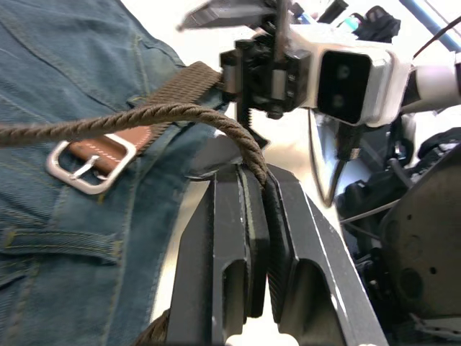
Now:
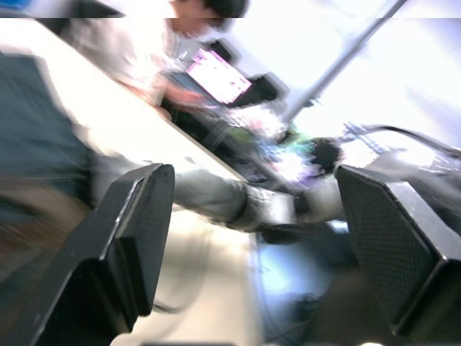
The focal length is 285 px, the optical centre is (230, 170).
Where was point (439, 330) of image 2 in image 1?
on the gripper
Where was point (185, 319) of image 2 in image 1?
hidden
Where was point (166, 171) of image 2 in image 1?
on the gripper
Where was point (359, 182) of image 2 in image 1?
on the gripper
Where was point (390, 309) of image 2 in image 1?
on the gripper
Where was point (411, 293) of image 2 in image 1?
on the gripper
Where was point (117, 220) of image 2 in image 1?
on the gripper
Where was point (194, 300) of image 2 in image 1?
hidden
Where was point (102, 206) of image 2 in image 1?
on the gripper
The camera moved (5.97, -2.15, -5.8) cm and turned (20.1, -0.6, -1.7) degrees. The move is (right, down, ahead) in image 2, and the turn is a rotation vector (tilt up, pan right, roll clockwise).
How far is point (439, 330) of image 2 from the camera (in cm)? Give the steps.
In image 1: it moves with the camera, so can't triangulate
Depth by eye ~ 6.2 cm
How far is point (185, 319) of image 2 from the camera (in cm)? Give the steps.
In image 1: hidden, so can't triangulate
Depth by eye ~ 28.5 cm
